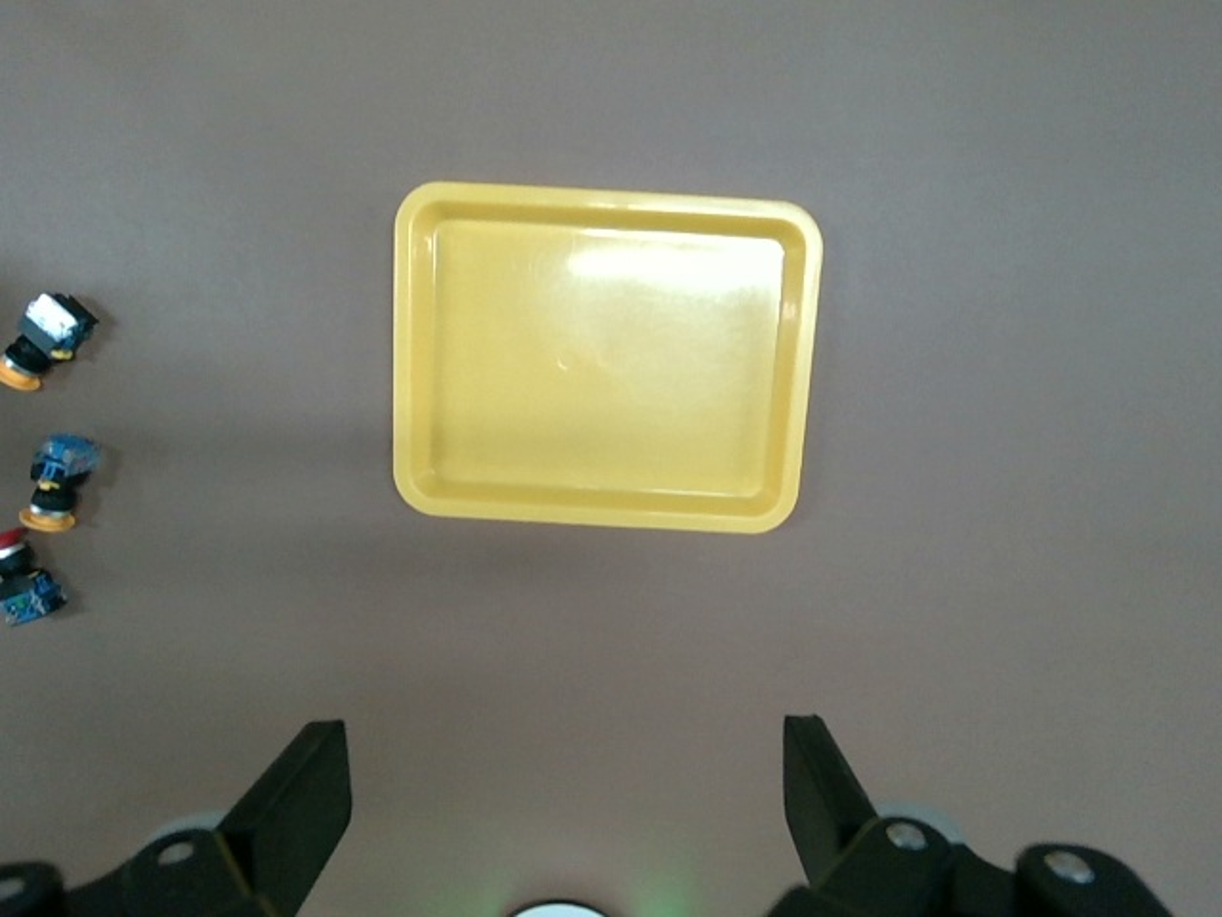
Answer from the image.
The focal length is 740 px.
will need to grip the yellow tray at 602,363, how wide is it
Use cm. 33.2 cm
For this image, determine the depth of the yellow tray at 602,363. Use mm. 614 mm
